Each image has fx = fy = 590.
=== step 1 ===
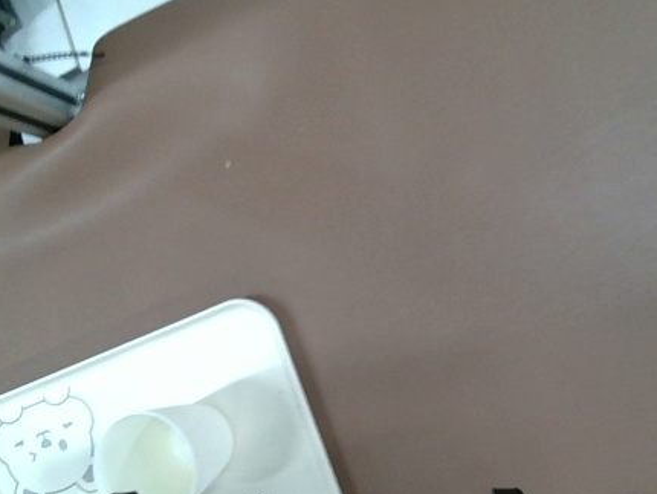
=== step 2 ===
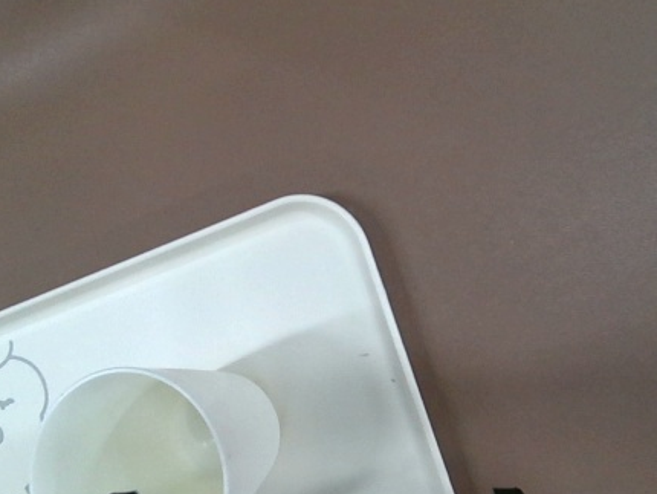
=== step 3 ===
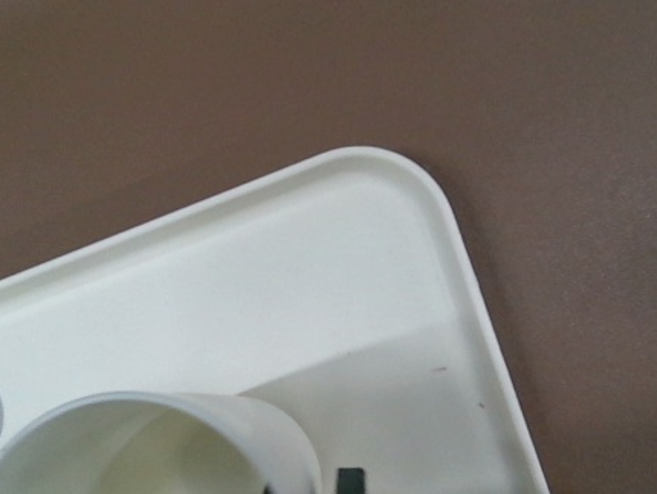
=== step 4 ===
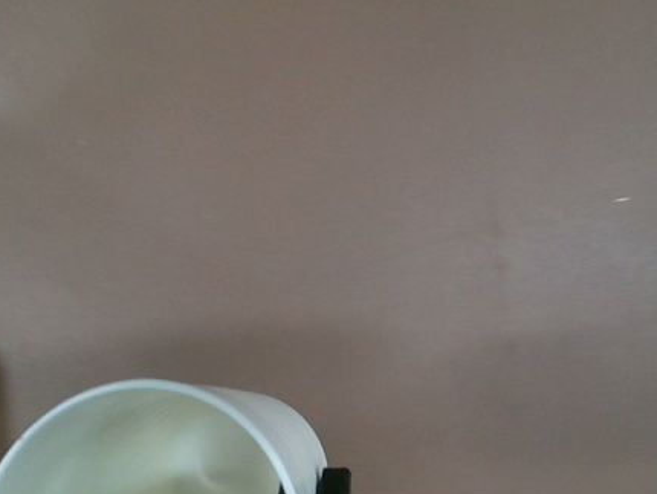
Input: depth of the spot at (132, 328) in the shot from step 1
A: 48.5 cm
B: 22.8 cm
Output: A
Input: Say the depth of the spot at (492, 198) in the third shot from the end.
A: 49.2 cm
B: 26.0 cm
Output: B
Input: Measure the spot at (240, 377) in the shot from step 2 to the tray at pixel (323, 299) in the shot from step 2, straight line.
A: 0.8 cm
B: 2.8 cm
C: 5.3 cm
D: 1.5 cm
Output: C
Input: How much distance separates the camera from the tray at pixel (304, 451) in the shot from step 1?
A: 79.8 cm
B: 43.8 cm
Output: B
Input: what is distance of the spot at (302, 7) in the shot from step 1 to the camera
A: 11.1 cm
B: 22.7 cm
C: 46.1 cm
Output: C
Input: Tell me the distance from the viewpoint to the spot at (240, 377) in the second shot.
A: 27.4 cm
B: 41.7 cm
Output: A
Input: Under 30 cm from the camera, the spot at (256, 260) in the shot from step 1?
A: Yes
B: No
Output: B
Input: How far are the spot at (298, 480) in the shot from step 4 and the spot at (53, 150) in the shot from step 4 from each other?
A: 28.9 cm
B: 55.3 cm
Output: A
